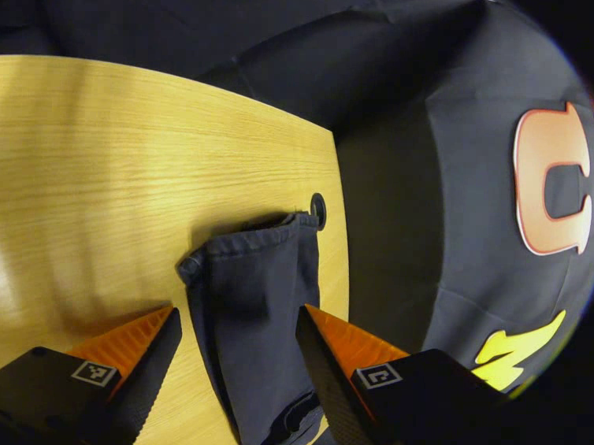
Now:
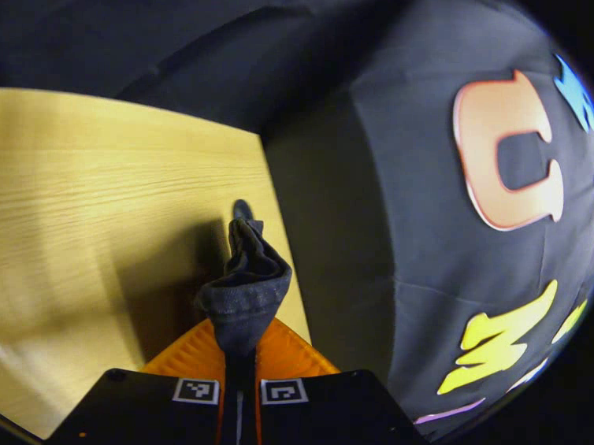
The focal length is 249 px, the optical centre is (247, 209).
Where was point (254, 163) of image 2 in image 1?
[328, 159]
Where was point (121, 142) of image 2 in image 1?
[229, 133]
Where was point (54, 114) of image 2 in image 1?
[169, 99]
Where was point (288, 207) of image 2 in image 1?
[352, 205]
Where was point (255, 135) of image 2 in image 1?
[330, 133]
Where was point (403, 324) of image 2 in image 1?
[436, 330]
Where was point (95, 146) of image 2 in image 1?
[207, 135]
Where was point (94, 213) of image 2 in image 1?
[206, 199]
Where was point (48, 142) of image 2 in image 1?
[165, 126]
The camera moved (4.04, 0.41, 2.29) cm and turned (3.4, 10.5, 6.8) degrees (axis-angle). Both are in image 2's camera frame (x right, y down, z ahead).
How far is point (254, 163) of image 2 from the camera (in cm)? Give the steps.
Same point in image 1: (328, 159)
Lens distortion: too large to triangulate
Depth by eye ≈ 40.3 cm
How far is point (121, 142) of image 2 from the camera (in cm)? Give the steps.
Same point in image 1: (229, 133)
Lens distortion: too large to triangulate
Depth by eye ≈ 17.4 cm
